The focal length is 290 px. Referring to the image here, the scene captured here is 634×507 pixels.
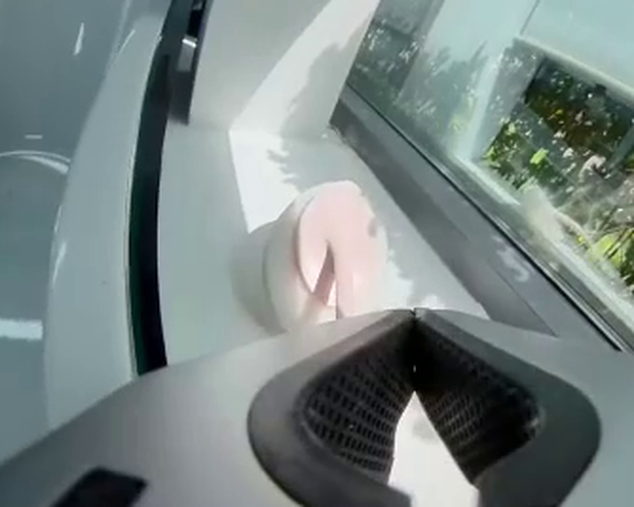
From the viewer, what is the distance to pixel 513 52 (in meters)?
0.39

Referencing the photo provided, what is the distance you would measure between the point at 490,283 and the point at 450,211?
0.343 feet

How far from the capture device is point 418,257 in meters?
0.34

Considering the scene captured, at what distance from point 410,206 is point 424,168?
3.03 inches

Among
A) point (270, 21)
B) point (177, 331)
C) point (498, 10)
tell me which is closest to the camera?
point (177, 331)

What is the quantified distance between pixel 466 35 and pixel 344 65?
350 millimetres

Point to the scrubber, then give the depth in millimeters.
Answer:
(317,255), 232 millimeters

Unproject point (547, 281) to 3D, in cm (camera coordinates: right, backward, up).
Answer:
(26.2, -27.2, -4.9)

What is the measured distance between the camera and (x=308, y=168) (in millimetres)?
405

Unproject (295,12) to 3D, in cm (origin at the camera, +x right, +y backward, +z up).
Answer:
(-4.9, -29.2, 29.4)

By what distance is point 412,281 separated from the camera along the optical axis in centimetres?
30.7

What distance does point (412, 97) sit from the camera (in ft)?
1.98

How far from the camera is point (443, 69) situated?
515mm

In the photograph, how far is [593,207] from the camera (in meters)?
0.36

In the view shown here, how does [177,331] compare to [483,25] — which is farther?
[483,25]

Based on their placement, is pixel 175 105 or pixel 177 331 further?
pixel 175 105

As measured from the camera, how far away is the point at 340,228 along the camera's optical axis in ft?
0.79

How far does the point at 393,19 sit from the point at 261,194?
66.6 cm
